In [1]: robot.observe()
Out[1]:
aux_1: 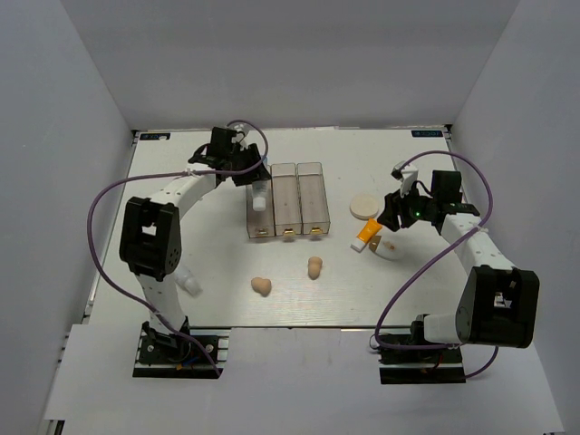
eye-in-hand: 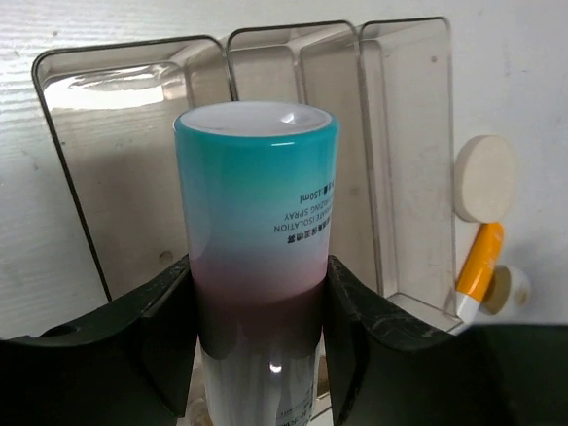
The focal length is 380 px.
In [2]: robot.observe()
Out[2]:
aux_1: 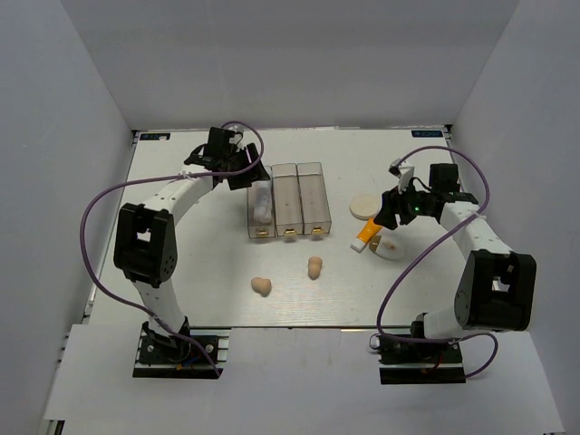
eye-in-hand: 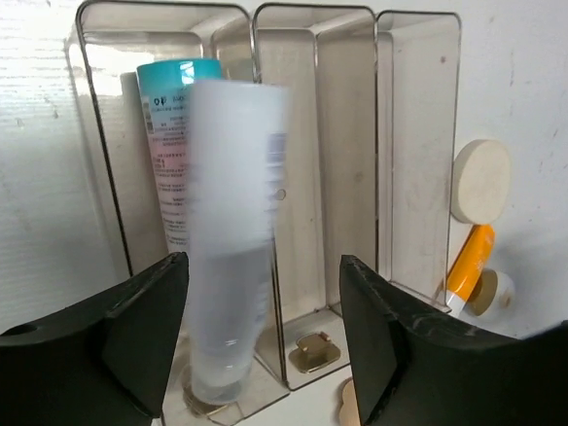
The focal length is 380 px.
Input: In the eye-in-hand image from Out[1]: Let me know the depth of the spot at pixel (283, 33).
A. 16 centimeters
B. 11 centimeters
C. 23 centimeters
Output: C
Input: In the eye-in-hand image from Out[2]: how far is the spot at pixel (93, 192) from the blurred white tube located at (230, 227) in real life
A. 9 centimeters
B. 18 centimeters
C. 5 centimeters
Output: A
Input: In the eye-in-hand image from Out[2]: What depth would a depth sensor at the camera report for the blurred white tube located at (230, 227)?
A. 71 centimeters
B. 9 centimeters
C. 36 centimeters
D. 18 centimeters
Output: D
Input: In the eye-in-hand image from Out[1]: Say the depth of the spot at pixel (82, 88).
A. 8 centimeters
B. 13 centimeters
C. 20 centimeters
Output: C
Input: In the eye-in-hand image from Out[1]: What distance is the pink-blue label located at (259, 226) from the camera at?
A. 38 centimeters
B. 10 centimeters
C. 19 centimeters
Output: B
